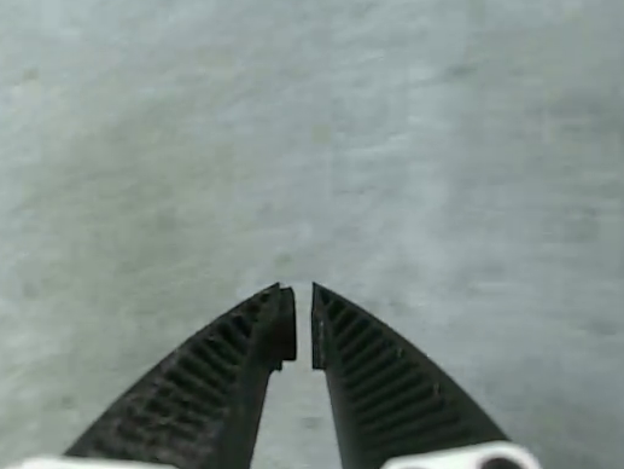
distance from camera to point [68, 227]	27.6 cm
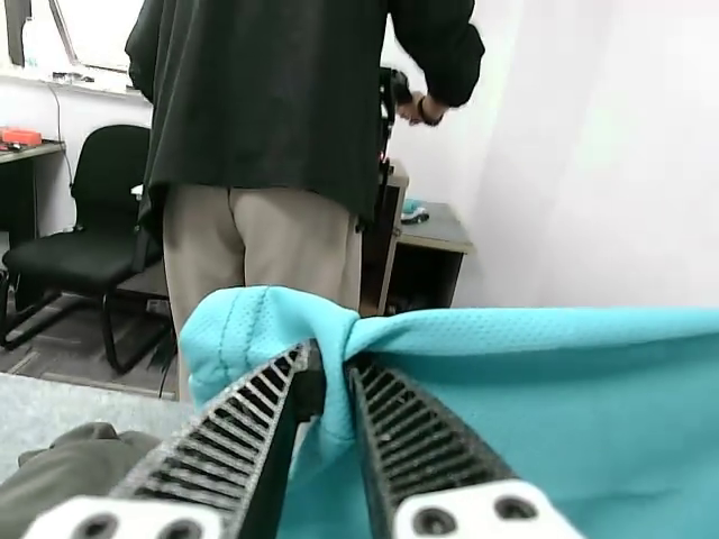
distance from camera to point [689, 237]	93.2 cm
